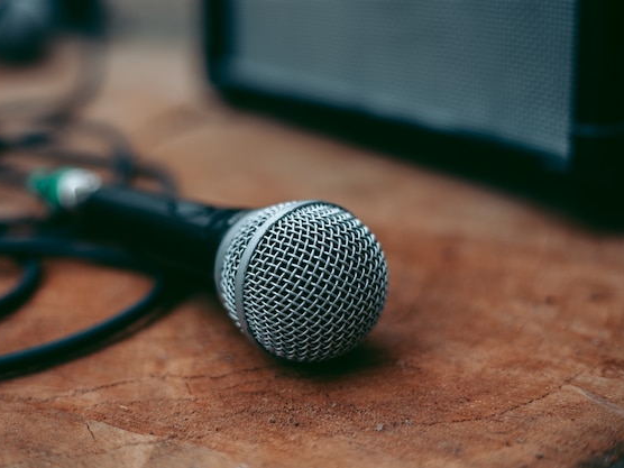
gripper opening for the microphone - 4.2 cm
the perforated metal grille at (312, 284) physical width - 5.6 cm
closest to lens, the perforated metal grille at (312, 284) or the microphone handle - the perforated metal grille
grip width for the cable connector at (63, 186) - 1.9 cm
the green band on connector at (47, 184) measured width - 1.7 cm
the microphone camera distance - 39.1 cm
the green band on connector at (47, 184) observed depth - 52.3 cm
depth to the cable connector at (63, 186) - 51.2 cm
